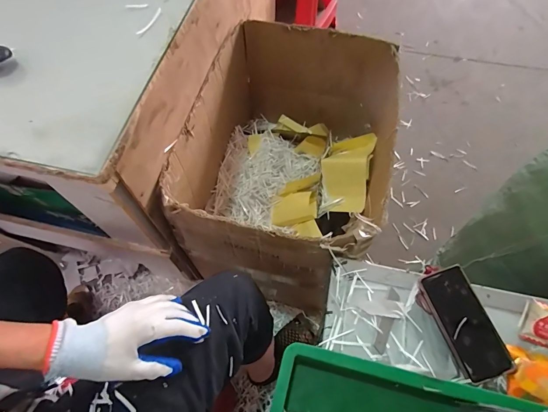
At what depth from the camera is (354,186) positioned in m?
0.87

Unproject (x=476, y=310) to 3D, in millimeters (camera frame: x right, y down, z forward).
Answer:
(317, 162, 517)

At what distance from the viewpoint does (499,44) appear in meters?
1.61

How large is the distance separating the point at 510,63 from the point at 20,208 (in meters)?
2.02

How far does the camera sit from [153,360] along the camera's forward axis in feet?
1.26

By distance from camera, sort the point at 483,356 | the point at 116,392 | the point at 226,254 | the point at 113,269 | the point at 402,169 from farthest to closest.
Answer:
the point at 402,169 > the point at 113,269 > the point at 226,254 > the point at 483,356 > the point at 116,392

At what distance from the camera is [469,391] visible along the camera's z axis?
42.6cm

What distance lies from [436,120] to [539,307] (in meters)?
1.05

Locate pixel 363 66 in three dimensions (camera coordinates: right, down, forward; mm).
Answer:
(234, -365, 866)

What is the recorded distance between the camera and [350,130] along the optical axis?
1.04 metres

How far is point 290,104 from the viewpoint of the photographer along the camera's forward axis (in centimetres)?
103.6

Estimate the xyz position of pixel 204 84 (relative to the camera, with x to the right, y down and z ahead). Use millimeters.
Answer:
(-151, -263, 720)

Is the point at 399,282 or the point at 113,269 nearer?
the point at 399,282

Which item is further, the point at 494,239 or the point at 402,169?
the point at 402,169

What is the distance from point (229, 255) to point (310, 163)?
0.39 m

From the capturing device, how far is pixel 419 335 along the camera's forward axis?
519 mm

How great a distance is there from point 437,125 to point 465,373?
1.14 meters

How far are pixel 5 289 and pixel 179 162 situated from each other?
358mm

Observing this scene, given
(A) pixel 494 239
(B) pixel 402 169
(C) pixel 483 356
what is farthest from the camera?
(B) pixel 402 169

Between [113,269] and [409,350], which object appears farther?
[113,269]

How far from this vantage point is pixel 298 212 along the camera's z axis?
83.7cm

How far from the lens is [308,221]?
820mm

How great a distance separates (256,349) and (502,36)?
6.208 ft
